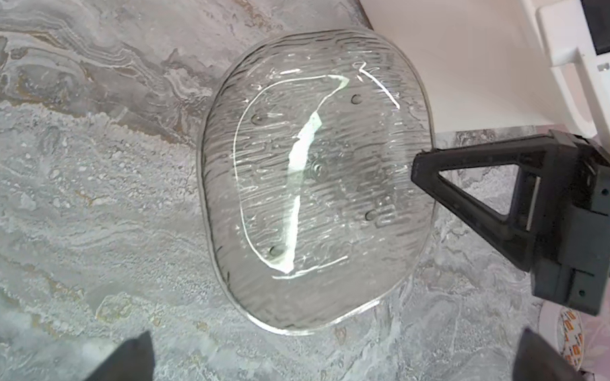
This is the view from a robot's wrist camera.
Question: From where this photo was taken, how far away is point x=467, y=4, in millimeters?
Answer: 377 millimeters

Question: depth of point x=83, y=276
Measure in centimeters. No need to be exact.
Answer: 31 centimeters

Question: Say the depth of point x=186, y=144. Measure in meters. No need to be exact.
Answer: 0.35 meters

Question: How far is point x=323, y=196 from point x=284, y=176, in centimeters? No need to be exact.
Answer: 3 centimeters

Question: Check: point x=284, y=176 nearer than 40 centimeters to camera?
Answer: yes

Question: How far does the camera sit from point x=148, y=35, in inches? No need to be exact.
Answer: 13 inches

